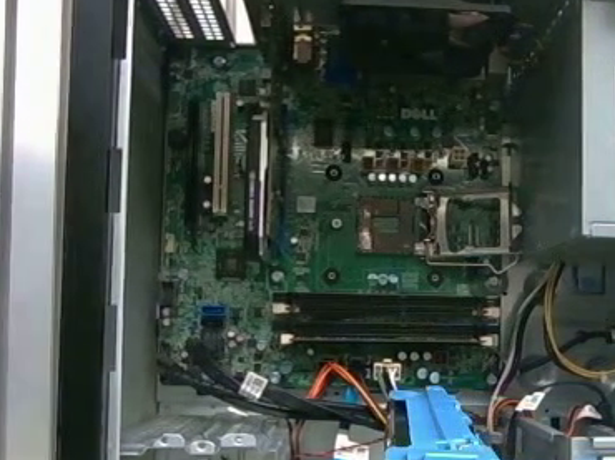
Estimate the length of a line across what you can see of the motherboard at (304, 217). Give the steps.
Actual size ≈ 24.7 cm
Endpoints: (163, 213), (514, 225)
Size in pixels = sqrt((514 - 163)^2 + (225 - 213)^2) = 351 px
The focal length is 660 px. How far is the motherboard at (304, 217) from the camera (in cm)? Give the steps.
Distance from the camera = focal length * actual size / size in pixels = 660 * 24.7 / 351 = 46.4 cm
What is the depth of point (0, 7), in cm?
48.0
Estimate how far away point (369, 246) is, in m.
0.47
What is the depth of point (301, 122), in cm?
47.7
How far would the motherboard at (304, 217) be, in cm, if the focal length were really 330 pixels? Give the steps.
Distance from the camera = focal length * actual size / size in pixels = 330 * 24.7 / 351 = 23.2 cm
